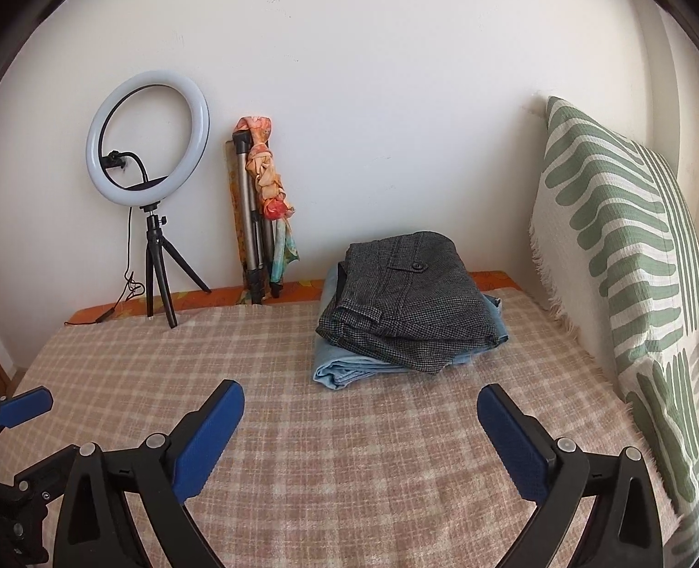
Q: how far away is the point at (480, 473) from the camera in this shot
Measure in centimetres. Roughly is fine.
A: 21 centimetres
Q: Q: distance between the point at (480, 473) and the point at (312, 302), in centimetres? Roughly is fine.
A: 37 centimetres
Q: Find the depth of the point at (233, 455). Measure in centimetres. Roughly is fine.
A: 24 centimetres
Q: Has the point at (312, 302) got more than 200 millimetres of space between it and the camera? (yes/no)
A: yes
